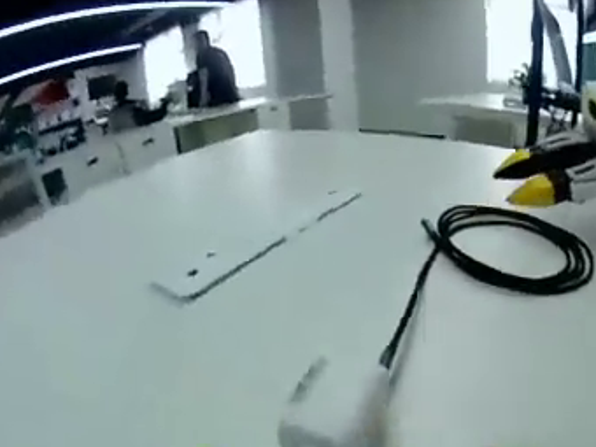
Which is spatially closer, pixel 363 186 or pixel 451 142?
pixel 363 186

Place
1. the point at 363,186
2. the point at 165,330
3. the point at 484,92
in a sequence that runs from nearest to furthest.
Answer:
the point at 165,330 → the point at 363,186 → the point at 484,92

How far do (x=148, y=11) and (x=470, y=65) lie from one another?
15.464ft

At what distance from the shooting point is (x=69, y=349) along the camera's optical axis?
238 millimetres

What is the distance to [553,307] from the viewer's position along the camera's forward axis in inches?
8.50

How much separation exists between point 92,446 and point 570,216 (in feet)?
1.696

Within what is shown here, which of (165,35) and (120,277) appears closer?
(120,277)

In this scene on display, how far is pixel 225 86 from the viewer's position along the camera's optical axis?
148.00 inches

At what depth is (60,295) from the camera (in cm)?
32.4

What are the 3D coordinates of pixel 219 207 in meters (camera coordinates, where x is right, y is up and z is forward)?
(-0.104, 0.023, 0.487)

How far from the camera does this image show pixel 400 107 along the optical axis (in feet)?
15.993

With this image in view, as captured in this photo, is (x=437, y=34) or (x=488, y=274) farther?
(x=437, y=34)

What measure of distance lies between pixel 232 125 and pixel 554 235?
298.1 cm

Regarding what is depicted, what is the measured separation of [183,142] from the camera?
2848 mm

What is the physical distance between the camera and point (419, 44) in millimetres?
4399

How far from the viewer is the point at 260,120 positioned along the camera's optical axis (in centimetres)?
311.9

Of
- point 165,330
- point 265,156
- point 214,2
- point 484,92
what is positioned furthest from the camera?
point 214,2

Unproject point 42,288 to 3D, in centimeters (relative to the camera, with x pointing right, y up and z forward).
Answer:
(-29.7, -5.8, 34.8)

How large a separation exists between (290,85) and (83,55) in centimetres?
356.8

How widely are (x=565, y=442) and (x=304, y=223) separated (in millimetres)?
319

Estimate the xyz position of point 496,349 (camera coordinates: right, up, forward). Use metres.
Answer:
(0.120, -0.073, 0.189)

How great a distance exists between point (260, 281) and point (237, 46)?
18.757 feet

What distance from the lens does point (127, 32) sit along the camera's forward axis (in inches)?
204.20
